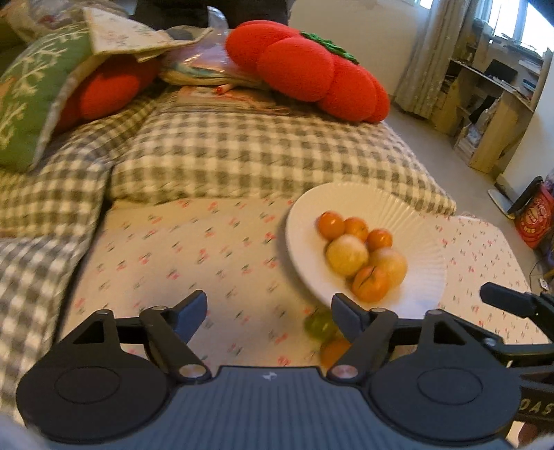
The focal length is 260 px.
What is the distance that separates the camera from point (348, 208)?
13.24 inches

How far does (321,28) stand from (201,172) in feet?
6.86

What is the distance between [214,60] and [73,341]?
55.7 centimetres

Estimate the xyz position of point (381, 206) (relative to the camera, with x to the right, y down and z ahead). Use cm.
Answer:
(15.8, -4.4, 34.1)

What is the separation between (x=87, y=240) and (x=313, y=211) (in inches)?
11.12

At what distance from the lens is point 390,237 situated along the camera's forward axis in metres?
0.30

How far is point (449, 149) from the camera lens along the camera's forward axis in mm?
1587

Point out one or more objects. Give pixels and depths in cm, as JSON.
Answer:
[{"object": "cherry-print sheet", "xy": [173, 256], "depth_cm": 29.0}, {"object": "white ribbed plate", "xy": [398, 208], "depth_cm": 33.6}, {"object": "green fruit", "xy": [319, 324], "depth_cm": 24.0}]

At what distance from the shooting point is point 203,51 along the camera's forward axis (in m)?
0.43

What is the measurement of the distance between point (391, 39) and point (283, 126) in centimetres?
215.4

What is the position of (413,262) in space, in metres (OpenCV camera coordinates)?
(0.187, 0.033, 0.296)

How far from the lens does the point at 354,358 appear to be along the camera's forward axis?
6.5cm

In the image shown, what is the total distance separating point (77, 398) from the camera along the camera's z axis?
0.04 m

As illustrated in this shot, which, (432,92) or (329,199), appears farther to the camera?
(432,92)

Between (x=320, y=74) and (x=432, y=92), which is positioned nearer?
(x=320, y=74)

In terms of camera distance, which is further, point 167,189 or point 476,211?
point 476,211

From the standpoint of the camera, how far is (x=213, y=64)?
0.44 metres

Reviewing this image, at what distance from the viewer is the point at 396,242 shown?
0.32 m
